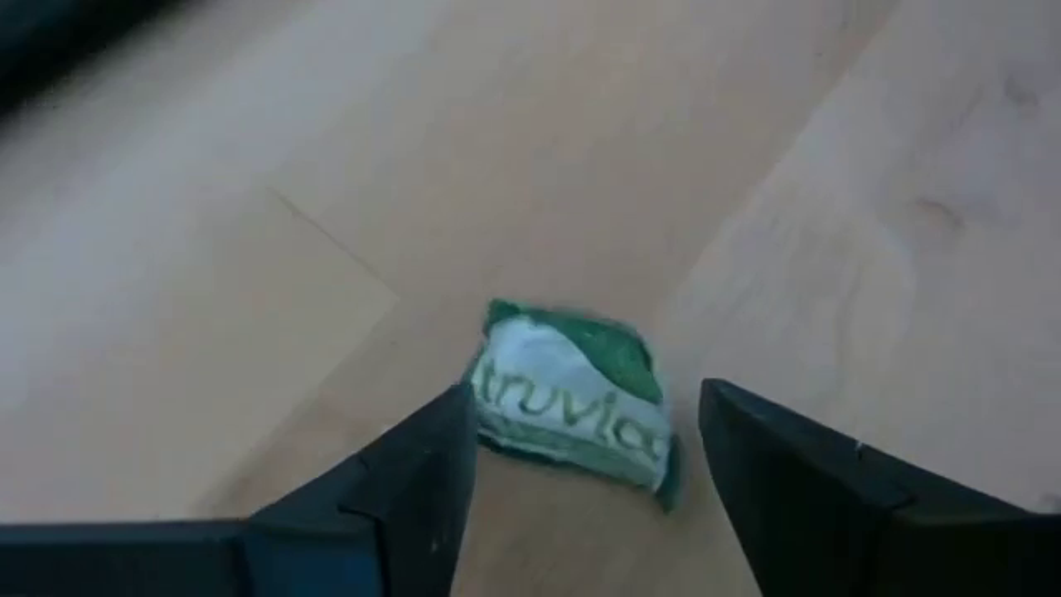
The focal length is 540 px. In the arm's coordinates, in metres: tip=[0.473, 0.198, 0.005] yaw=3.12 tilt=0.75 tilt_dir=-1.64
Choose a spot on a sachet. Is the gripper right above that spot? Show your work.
Sachet: at (576, 395)
Spot straight below the gripper: (584, 398)
Gap right in the image ~ -0.003 m
Gap up in the image ~ -0.002 m
Image right, in the arm's axes = (cos(yaw), sin(yaw)) = (cos(3.12), sin(3.12)) = (-1.000, 0.022)
Image up, in the arm's axes = (-sin(yaw), cos(yaw)) = (-0.022, -1.000)
Move = gap right * image right + gap up * image up = -0.003 * (-1.000, 0.022) + (-0.002) * (-0.022, -1.000) = (0.003, 0.002) m
New position = tip + move = (0.473, 0.198) + (0.003, 0.002) = (0.476, 0.200) m
Distance to move = sqrt(0.003**2 + 0.002**2) = 0.004 m
Lined up (within 0.02 m)? 0.004 < 0.02, so yes
